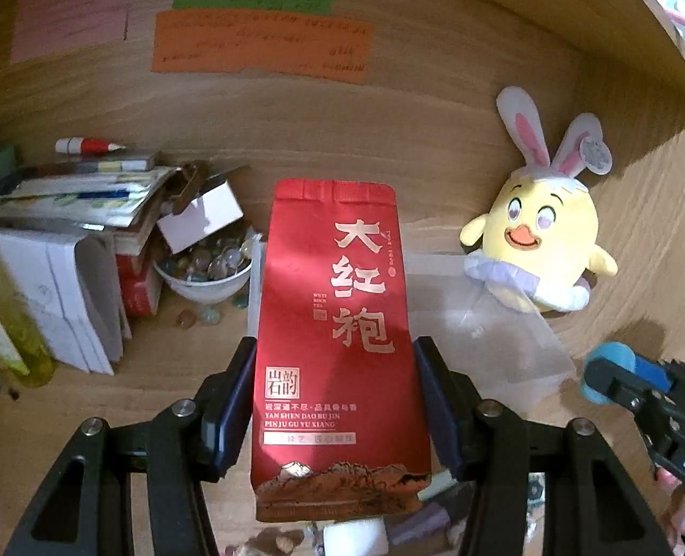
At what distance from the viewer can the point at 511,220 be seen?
13.74 inches

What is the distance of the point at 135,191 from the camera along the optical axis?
7.77 inches

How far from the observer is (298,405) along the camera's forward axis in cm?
9.2

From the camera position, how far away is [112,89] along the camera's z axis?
0.22 meters

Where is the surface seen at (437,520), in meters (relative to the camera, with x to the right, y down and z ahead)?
(0.063, 0.162, 0.169)

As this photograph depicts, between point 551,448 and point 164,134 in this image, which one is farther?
point 164,134

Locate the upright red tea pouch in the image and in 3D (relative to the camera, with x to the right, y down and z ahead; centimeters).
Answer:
[338, 343], at (-0.1, 2.1, 10.6)

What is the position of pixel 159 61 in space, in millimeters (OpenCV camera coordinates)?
(-169, -196, 220)

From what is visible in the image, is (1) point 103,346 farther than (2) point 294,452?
Yes

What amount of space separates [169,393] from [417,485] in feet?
0.73

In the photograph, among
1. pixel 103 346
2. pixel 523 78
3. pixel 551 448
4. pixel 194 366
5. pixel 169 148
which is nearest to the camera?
pixel 551 448

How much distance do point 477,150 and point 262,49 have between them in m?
0.28

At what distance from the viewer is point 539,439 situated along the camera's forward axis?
6.8cm

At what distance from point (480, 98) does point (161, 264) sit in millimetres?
387

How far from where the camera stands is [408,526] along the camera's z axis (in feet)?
0.55

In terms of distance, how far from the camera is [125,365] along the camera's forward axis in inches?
9.30

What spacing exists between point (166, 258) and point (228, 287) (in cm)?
6.4

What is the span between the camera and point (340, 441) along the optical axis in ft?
0.29
